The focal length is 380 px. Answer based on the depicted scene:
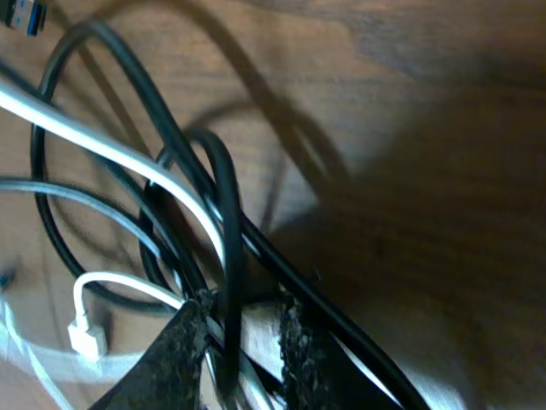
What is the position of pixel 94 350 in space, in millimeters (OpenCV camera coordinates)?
(-74, 60, 147)

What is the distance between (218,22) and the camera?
98 mm

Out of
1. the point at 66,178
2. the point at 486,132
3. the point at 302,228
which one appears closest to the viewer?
the point at 486,132

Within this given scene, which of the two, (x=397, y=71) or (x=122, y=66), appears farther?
(x=122, y=66)

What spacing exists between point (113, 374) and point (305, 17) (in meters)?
0.151

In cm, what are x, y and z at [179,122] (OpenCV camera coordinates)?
(-2.8, -2.5, 11.0)

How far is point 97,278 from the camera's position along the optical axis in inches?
5.46

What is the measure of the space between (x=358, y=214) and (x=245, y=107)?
40mm

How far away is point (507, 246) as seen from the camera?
0.255 ft

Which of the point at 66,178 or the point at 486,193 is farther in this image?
the point at 66,178

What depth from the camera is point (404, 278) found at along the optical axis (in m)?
0.088

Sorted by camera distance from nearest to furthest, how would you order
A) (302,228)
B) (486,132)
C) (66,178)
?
(486,132) → (302,228) → (66,178)

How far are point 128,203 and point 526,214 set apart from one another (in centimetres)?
11.0

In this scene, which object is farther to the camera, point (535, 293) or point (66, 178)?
point (66, 178)

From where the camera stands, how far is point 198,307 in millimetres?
88

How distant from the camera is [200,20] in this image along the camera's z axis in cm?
10.0

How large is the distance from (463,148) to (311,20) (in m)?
0.043

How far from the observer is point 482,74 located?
0.074 meters

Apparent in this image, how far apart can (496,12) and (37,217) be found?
17.5 cm

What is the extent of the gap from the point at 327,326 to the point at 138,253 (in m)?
0.075

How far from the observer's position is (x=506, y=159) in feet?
0.246

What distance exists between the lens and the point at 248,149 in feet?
0.330

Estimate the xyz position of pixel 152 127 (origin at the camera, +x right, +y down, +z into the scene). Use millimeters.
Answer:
(-38, -24, 115)
